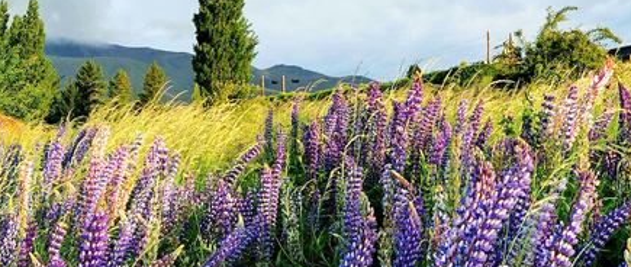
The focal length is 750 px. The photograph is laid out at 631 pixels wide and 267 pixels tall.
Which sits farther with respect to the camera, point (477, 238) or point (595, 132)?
point (595, 132)

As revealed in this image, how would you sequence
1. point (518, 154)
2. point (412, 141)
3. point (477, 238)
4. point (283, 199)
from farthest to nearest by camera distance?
1. point (412, 141)
2. point (283, 199)
3. point (518, 154)
4. point (477, 238)

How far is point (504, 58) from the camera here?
1273cm

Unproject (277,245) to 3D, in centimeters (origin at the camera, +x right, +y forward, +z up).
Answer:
(-20, 421, -62)

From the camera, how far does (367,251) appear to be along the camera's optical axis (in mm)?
2127

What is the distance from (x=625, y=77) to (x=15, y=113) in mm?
29719

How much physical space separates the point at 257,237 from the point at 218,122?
708 cm

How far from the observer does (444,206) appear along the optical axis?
2520 millimetres

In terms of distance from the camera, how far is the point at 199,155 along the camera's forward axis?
28.5ft

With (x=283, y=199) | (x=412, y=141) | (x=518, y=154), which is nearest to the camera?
(x=518, y=154)

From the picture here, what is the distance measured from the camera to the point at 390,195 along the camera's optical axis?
375cm

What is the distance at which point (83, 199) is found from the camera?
3.91 metres

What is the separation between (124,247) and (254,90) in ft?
44.8

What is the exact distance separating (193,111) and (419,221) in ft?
35.0

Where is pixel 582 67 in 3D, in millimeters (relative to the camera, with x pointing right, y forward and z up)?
(3901, 10556, 986)

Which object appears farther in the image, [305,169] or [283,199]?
[305,169]

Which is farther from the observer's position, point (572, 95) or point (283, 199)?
point (283, 199)

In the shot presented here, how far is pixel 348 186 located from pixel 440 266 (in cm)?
174

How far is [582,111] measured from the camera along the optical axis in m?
3.34

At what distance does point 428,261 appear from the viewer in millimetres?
2840

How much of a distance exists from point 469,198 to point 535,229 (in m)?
0.37

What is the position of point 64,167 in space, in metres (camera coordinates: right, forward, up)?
(-1.84, 6.08, -0.27)

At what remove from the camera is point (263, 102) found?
44.8 ft
